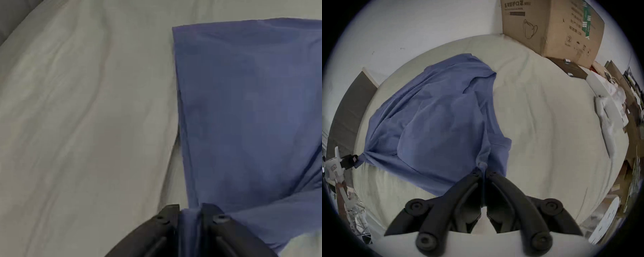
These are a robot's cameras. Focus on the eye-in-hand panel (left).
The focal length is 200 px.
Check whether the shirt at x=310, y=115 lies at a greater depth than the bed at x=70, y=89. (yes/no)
no
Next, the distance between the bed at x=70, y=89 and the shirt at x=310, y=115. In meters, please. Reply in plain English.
In the real scene, the bed at x=70, y=89 and the shirt at x=310, y=115 are separated by 0.29 m, point to point.
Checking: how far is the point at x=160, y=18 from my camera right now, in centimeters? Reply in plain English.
The z-distance from the camera to the point at x=160, y=18 is 30 cm.
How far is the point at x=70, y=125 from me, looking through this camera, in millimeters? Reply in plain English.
The point at x=70, y=125 sits 221 mm from the camera.
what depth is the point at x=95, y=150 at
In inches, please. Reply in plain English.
The point at x=95, y=150 has a depth from the camera of 8 in.
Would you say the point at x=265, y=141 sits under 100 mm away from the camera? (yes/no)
no
